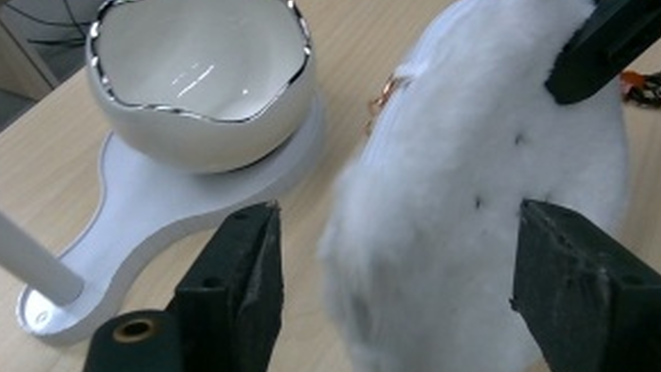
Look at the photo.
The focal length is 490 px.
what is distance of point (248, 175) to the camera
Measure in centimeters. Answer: Point (248, 175) sits about 32.7 centimeters away.
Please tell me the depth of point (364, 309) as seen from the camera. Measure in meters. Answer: Close to 0.117 meters.
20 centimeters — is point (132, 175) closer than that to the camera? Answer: no
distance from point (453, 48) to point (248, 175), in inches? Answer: roughly 8.4 inches
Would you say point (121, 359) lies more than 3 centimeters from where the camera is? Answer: yes
